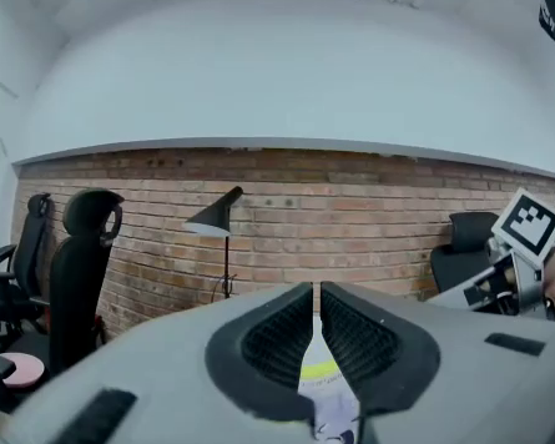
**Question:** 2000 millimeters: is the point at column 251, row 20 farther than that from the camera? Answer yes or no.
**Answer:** no

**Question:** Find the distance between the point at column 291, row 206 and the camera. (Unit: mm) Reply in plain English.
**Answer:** That's 784 millimeters.

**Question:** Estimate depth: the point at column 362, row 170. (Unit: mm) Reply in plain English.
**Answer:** The depth is 757 millimeters.

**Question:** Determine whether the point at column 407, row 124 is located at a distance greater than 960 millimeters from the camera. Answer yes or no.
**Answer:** no

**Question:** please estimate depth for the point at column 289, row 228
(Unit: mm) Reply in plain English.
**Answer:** Roughly 778 millimeters from the viewpoint.

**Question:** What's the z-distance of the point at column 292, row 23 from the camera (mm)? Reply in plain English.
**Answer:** Around 716 millimeters.

